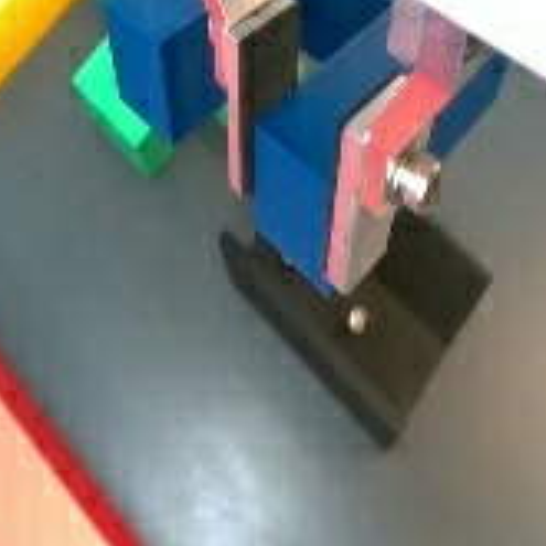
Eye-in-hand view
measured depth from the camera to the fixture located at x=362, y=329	30 centimetres
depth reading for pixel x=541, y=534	27 centimetres
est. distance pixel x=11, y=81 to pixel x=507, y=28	38 centimetres
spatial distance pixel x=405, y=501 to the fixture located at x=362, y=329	8 centimetres
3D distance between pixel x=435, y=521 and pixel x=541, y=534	6 centimetres
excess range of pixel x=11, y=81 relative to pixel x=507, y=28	30 centimetres
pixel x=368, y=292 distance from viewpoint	31 centimetres
